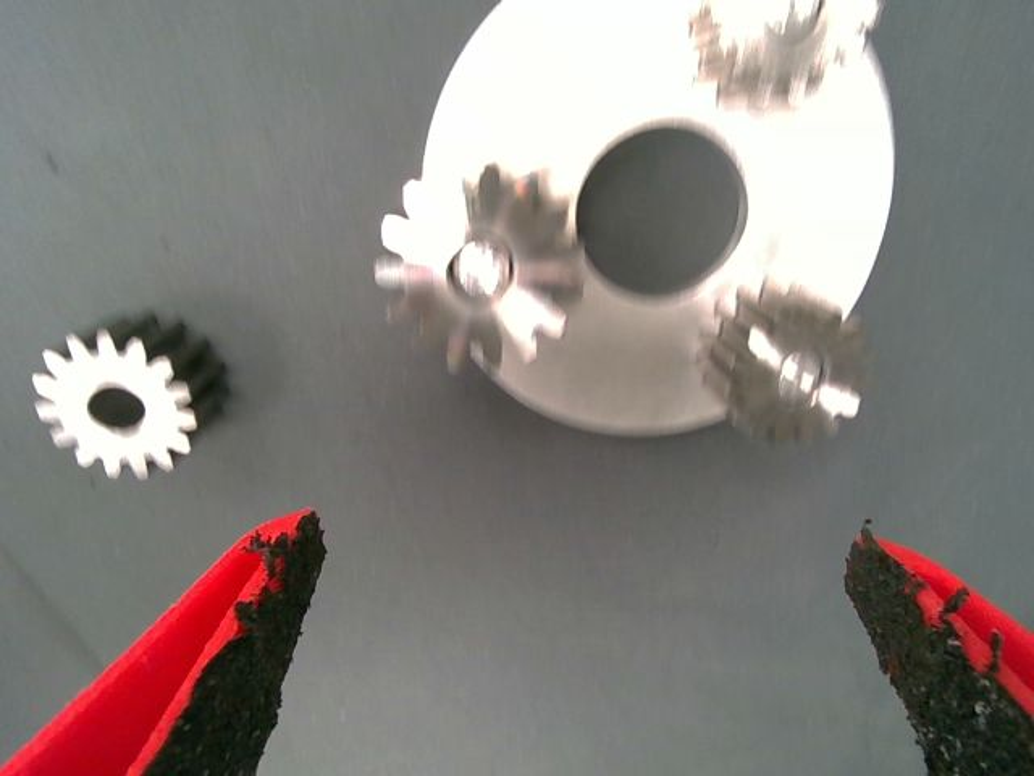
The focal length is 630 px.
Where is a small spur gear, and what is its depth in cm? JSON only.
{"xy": [769, 52], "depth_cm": 14.1}
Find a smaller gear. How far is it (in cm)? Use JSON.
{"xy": [126, 388], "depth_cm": 16.8}
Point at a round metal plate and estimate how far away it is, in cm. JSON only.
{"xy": [554, 81], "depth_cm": 16.5}
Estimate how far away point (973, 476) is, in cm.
23.6
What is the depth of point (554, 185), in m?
0.175
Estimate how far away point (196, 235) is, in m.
0.178
